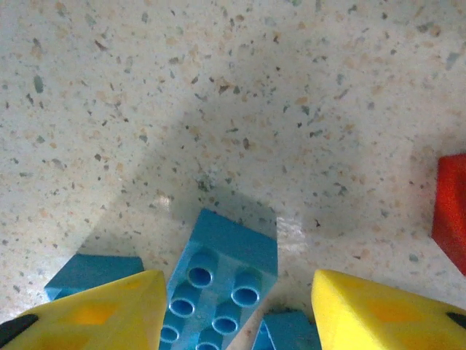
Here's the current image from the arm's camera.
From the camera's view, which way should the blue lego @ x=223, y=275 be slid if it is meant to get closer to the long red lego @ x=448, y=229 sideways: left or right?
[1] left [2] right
2
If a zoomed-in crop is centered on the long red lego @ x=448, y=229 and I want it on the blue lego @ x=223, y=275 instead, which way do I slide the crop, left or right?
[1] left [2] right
1
